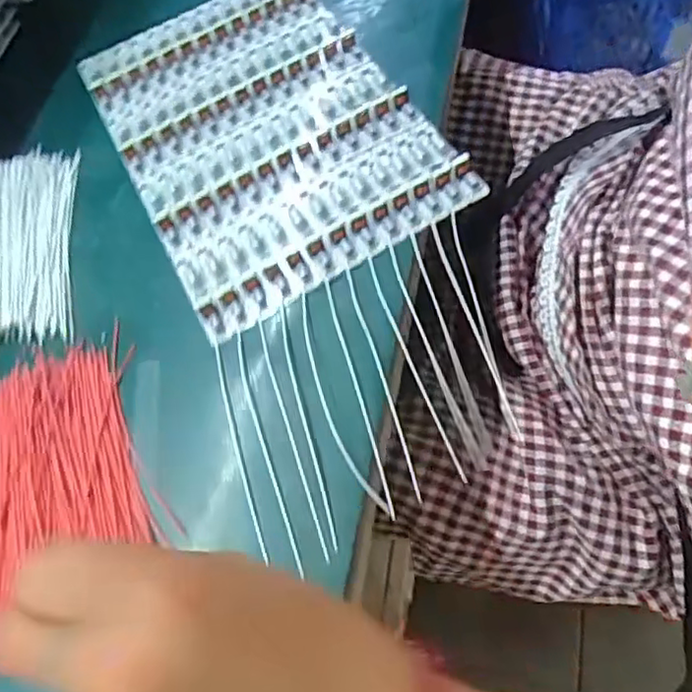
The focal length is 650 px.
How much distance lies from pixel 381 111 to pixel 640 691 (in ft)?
2.656

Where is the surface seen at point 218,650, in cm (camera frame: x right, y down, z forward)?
(-3.3, 7.9, 17.6)

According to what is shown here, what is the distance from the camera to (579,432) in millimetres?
440

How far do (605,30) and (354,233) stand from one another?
84.5cm

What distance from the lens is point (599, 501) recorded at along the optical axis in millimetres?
424

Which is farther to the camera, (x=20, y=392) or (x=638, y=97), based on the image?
(x=638, y=97)

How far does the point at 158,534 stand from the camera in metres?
0.339

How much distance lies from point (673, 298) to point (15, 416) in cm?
35.0

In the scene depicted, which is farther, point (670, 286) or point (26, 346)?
point (26, 346)

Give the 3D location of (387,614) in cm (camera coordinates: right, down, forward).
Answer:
(2.2, 14.4, 36.1)

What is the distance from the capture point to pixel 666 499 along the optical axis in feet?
1.341

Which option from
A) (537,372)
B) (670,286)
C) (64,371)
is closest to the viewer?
(670,286)

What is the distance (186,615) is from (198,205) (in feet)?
0.970

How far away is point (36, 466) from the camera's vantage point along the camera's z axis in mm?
356

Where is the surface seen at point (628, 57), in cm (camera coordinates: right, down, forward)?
(46.8, -47.8, 102.9)

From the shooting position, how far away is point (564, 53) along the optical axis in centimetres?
103.8

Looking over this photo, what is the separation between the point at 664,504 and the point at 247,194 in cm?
33.0

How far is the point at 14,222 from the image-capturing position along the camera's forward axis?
0.436 meters

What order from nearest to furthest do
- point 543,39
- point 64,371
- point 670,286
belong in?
point 670,286, point 64,371, point 543,39

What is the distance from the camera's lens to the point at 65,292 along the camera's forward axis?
0.413 metres

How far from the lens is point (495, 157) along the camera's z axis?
530 millimetres

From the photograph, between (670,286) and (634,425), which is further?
(634,425)

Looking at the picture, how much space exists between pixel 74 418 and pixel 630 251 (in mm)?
326
